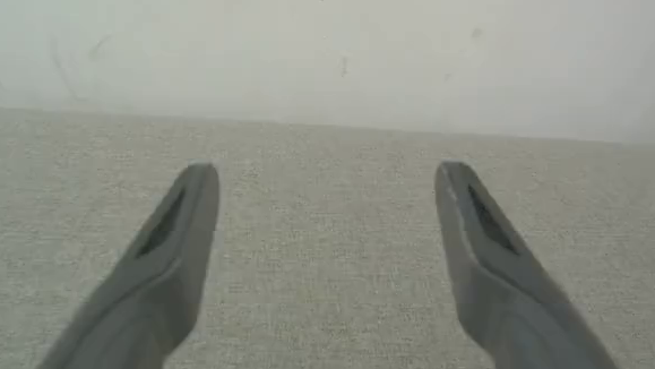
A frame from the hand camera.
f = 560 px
Which one is farther, camera-wise: the spot at (x=647, y=334) or the spot at (x=212, y=95)?

spot at (x=212, y=95)

Which sits closer to the camera, the spot at (x=535, y=341) or the spot at (x=346, y=215), in this frame?

spot at (x=535, y=341)

which one is more distant the spot at (x=161, y=96) or the spot at (x=483, y=214)

spot at (x=161, y=96)

If I'm looking through this camera, how far away is the spot at (x=189, y=7), in inches? No need to be exact.

20

